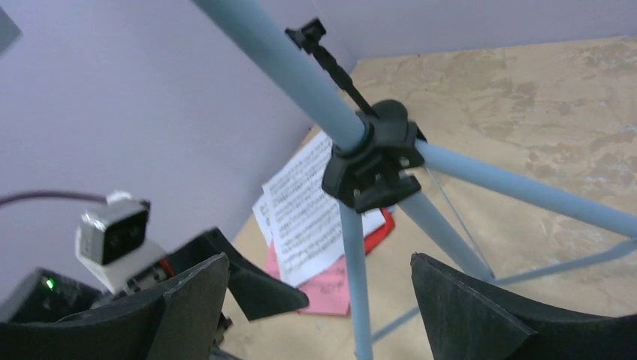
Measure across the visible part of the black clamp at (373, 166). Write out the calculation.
Actual size ~ 5.0 cm
Endpoints: (369, 209), (379, 119)
Size in the image = sqrt((379 - 369)**2 + (209 - 119)**2) = 91 px
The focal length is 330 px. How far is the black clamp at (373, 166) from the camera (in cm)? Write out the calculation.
Distance = focal length * actual size / size in the image = 330 * 5.0 / 91 = 18.1 cm
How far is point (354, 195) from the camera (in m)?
0.180
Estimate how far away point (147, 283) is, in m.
0.260
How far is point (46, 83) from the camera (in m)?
0.508
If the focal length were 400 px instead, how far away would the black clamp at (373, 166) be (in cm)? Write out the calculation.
Distance = focal length * actual size / size in the image = 400 * 5.0 / 91 = 22.0 cm
